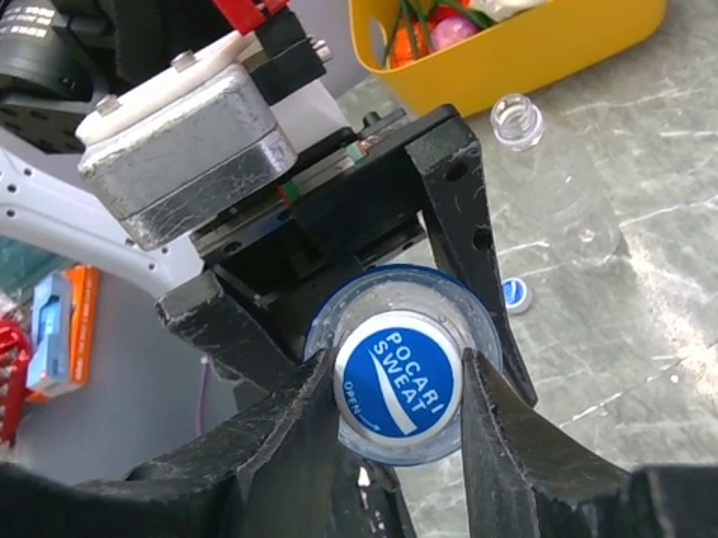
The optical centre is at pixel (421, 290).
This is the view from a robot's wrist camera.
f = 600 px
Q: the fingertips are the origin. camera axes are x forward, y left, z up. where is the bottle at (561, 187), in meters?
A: (0.262, -0.104, 0.090)
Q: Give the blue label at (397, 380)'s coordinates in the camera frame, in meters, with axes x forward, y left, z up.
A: (0.131, 0.005, -0.020)
